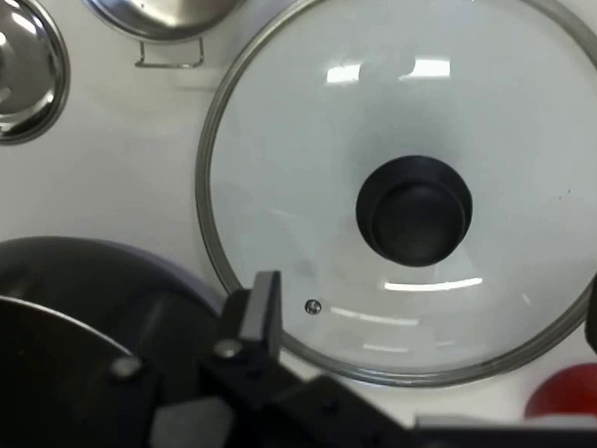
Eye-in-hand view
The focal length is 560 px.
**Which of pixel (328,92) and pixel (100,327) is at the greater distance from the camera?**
pixel (328,92)

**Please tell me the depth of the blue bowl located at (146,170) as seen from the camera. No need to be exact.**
not visible

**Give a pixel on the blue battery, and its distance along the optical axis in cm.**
not in the image

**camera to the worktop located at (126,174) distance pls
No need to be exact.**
36 centimetres

